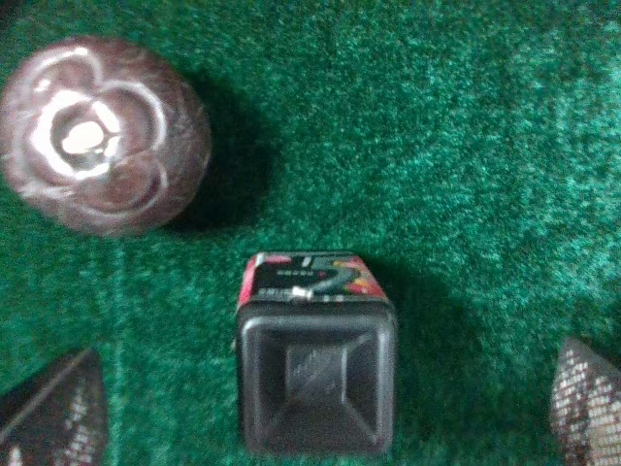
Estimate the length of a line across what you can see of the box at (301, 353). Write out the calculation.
Real span ≈ 3.9 cm
Endpoints: (236, 352), (396, 356)
Span in the image = √((396 - 236)² + (356 - 352)²) = 160 px
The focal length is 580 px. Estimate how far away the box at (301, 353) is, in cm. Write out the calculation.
Distance from the camera = focal length × real span / span in the image = 580 × 3.9 / 160 = 14.1 cm
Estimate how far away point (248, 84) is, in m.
0.20
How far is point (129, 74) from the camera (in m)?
0.16
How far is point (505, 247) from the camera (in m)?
0.22
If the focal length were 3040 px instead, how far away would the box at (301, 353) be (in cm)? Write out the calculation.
Distance from the camera = focal length × real span / span in the image = 3040 × 3.9 / 160 = 74.1 cm
